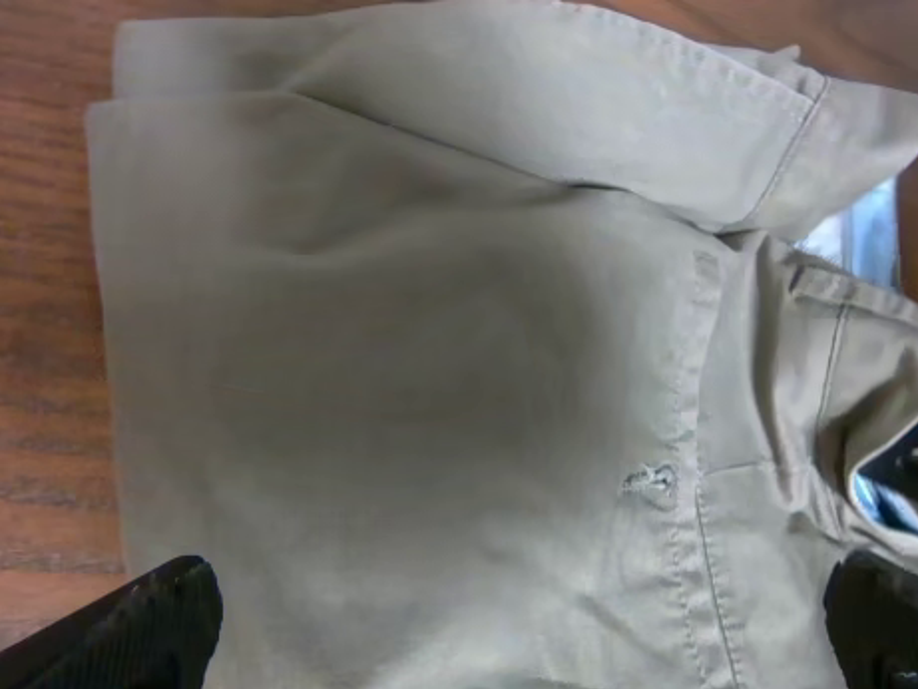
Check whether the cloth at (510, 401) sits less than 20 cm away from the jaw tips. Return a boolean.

true

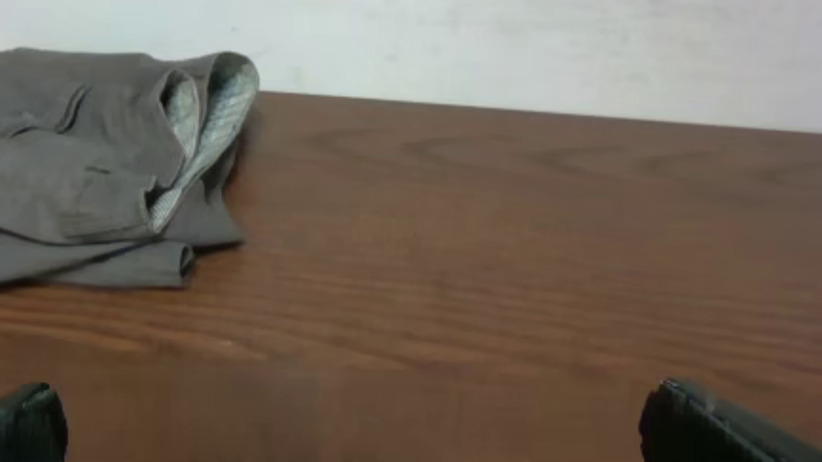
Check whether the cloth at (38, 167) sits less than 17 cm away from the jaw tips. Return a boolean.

false

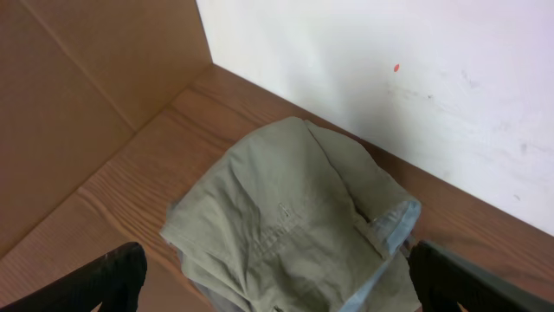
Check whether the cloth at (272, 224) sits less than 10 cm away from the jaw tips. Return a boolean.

false

